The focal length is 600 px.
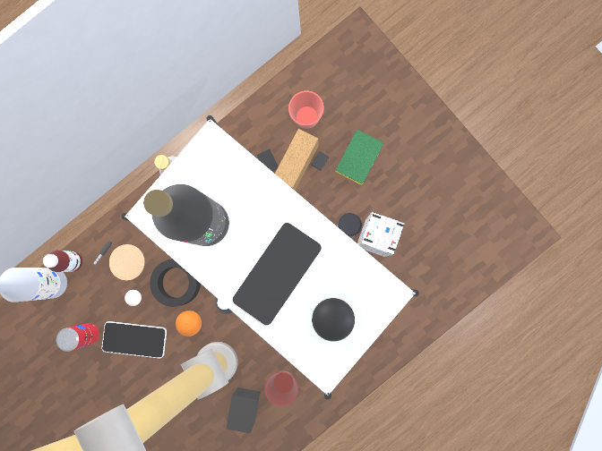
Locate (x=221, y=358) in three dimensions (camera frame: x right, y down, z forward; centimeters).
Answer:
(-18.5, 31.0, 140.2)

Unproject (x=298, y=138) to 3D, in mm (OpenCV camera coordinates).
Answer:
(-5, -205, 1419)

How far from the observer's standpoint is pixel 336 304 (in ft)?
3.01

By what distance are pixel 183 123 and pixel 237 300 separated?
1.39 metres

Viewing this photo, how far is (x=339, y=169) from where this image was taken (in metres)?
1.47

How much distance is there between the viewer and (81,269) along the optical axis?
1501 mm

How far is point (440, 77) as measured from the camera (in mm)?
2261

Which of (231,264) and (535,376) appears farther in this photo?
(535,376)

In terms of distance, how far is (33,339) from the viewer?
1.49 m

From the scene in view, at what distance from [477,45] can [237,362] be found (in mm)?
1522

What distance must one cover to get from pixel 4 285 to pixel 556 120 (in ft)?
6.28

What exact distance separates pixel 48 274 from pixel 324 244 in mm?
773

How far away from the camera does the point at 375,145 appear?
4.834 feet

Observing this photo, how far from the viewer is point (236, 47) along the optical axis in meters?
1.98

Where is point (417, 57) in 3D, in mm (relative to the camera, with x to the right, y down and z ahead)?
(434, -629, 2270)

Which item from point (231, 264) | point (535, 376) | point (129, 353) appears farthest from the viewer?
point (535, 376)

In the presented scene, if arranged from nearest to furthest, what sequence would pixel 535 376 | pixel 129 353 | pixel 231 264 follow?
pixel 231 264, pixel 129 353, pixel 535 376

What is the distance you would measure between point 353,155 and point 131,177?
1.11 metres

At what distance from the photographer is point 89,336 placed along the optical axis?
4.653 ft

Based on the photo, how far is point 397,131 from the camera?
1501 mm

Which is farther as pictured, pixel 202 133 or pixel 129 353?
pixel 129 353

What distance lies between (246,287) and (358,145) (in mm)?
628
